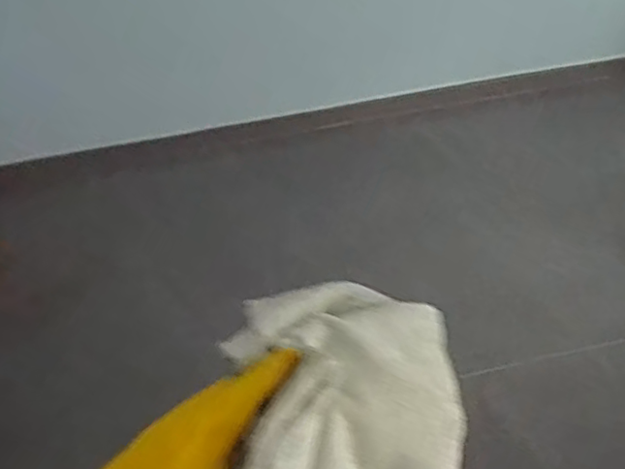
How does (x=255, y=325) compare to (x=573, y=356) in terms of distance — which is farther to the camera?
(x=573, y=356)

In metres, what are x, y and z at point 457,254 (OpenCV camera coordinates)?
(0.381, 0.052, 1.563)

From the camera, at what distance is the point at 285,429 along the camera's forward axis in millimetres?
330

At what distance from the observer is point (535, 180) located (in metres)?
1.589

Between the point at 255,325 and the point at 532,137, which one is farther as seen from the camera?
the point at 532,137

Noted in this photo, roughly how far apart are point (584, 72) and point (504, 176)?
364 millimetres

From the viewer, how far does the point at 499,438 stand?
1.424 meters

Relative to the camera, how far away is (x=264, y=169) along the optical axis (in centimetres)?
171.4

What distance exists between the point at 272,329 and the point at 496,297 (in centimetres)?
124.7

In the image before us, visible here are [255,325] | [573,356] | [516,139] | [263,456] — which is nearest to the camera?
[263,456]

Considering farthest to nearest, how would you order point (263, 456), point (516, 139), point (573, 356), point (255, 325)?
point (516, 139)
point (573, 356)
point (255, 325)
point (263, 456)

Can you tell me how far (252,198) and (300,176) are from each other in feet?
0.465

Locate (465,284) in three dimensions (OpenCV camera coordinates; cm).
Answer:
(39.9, 13.0, 154.7)

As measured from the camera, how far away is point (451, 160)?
62.73 inches

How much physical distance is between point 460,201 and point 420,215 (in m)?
0.114

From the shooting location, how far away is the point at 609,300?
140.0 cm

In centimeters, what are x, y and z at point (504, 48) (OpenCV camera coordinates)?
(51.0, -48.8, 160.8)

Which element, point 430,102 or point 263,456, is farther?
point 430,102

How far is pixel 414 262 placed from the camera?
1.566m

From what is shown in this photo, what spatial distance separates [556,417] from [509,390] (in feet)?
0.444

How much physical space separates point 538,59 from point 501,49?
104mm

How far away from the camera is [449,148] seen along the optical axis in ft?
5.254

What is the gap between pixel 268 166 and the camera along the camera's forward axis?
170.9 centimetres
